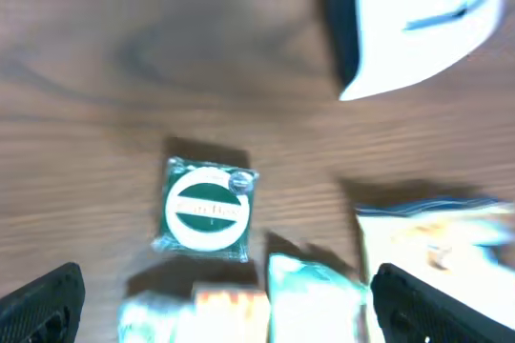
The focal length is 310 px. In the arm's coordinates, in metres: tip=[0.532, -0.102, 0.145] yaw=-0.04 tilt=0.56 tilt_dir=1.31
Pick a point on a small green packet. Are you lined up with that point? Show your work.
Small green packet: pixel (207, 204)
Spot straight below the gripper: (200, 236)
Offset right in the picture ≈ 0.005 m
Offset up in the picture ≈ 0.022 m
Picture right, in the arm's axes = (cos(yaw), sin(yaw)) = (cos(-0.04), sin(-0.04)) = (0.999, -0.040)
Picture up, in the arm's axes = (-sin(yaw), cos(yaw)) = (0.040, 0.999)
Move = offset right × picture right + offset up × picture up = 0.005 × (0.999, -0.040) + 0.022 × (0.040, 0.999) = (0.006, 0.022) m
Goal = tip + move = (0.532, -0.102) + (0.006, 0.022) = (0.538, -0.080) m
Length of the move = √(0.006² + 0.022²) = 0.023 m
Lined up (within 0.02 m)? 0.023 ≥ 0.02, so no
